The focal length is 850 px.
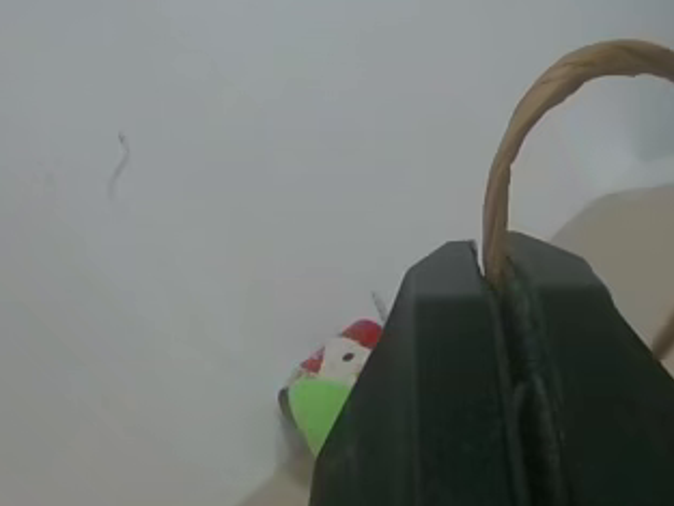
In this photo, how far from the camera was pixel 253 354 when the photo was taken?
63.4cm

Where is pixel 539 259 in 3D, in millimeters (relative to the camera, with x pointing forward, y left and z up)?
(84, -20, -1)

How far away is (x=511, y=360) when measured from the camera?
0.234ft

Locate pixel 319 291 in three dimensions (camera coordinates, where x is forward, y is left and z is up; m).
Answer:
(0.672, 0.012, -0.030)

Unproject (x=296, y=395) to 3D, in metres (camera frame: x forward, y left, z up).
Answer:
(0.583, 0.026, -0.095)

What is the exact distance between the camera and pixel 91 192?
59.2 centimetres

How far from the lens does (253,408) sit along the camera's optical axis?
627 mm

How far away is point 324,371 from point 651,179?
0.442 m

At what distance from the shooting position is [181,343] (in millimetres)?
607

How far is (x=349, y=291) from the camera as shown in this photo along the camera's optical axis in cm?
68.7

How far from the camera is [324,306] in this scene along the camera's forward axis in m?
0.672

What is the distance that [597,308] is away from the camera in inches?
2.91

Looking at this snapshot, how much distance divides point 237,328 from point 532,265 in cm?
55.9

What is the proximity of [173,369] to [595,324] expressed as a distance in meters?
0.550

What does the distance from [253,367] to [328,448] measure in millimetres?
567

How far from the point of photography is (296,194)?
2.220 ft
